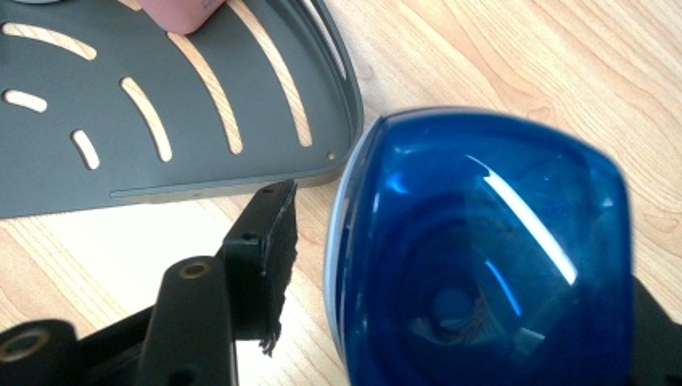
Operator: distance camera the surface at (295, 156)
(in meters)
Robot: 0.20 meters
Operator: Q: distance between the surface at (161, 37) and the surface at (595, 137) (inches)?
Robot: 11 inches
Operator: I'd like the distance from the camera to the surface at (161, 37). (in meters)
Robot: 0.21 meters
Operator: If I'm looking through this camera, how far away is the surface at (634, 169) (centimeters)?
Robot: 21 centimeters
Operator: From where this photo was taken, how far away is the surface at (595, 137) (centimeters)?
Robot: 21 centimeters
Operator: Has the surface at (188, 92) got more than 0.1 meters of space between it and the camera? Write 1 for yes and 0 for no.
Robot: 1
